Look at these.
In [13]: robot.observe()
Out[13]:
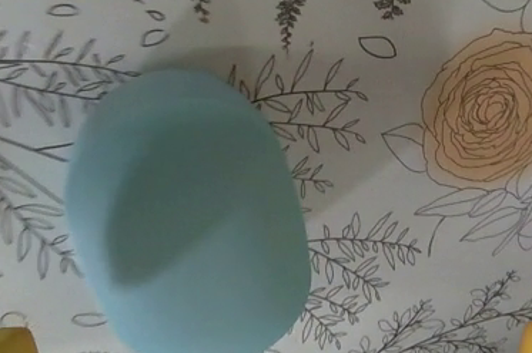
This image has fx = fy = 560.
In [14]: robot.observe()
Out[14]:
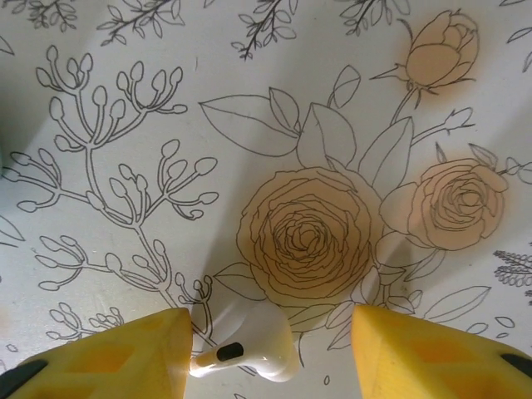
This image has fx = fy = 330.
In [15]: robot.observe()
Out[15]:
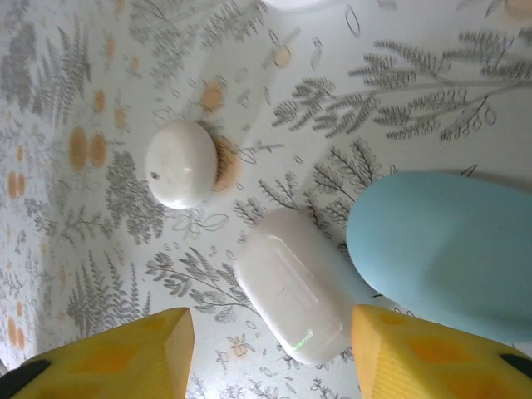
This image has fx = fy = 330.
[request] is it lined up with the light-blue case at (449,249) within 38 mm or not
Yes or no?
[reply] No
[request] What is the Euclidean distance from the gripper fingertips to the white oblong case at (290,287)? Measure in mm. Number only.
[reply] 30
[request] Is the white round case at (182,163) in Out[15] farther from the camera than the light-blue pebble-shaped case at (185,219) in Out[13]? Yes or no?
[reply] Yes
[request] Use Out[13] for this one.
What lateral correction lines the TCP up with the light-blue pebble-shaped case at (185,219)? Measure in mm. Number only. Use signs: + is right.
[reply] -16
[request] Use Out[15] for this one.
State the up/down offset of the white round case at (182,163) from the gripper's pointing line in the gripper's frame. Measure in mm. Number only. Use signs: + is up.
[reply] +19
